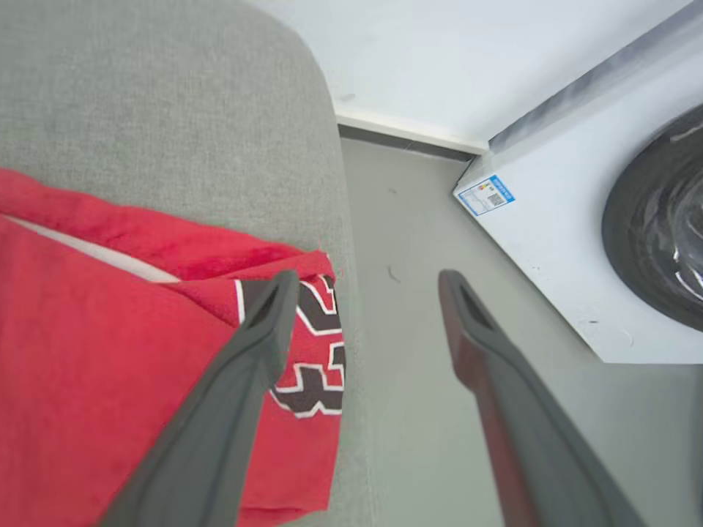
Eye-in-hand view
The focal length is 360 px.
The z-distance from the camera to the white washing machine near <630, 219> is 59.6 centimetres.
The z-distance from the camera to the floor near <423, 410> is 59.9 centimetres.
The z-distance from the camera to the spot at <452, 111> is 67.4 centimetres.
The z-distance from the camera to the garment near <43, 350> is 15.7 centimetres.
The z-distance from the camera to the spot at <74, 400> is 15.8 centimetres.
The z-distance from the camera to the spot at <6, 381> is 14.8 centimetres.
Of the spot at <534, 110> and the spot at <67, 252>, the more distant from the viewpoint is the spot at <534, 110>.
